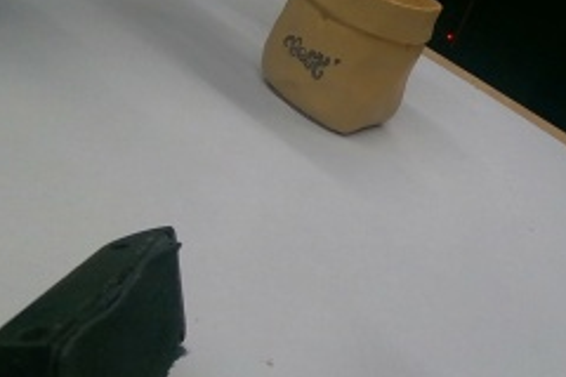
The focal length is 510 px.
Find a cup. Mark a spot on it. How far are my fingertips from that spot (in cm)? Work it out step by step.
Where the fingertips would meet: pixel (397, 246), depth ≈ 11.2 cm
Cup: pixel (350, 50), depth ≈ 26.0 cm
Forward = object depth - fingertip depth = 26.0 - 11.2 = 14.8 cm
Right of the fingertips ≈ -1.2 cm
Down from the fingertips ≈ -9.1 cm
Distance = sqrt(forward^2 + right^2 + down^2) = sqrt(14.8^2 + (-1.2)^2 + (-9.1)^2) = 17.4 cm
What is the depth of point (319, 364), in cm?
16.4
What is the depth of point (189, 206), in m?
0.199
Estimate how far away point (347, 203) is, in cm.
24.0
